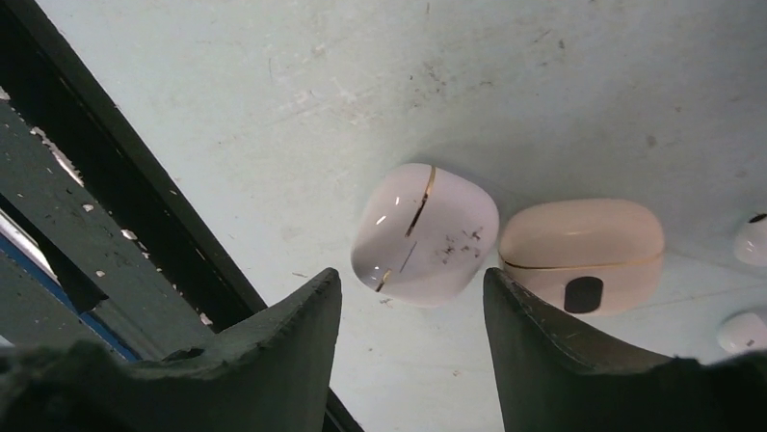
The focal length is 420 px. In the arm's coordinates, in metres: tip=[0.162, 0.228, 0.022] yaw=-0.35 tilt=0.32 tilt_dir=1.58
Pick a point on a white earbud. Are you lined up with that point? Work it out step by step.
White earbud: at (764, 249)
Where the gripper would land: (415, 245)
Gap right in the image ≈ 0.117 m
Gap up in the image ≈ 0.014 m
Image right, in the arm's axes = (cos(yaw), sin(yaw)) = (cos(-0.35), sin(-0.35)) = (0.939, -0.343)
Image up, in the arm's axes = (-sin(yaw), cos(yaw)) = (0.343, 0.939)
Move = gap right · image right + gap up · image up = 0.117 · (0.939, -0.343) + 0.014 · (0.343, 0.939) = (0.115, -0.027) m
Target = tip + move = (0.162, 0.228) + (0.115, -0.027) = (0.277, 0.201) m
Distance to move = √(0.115² + (-0.027)²) = 0.118 m
Lined up (within 0.02 m)? 0.118 ≥ 0.02, so no
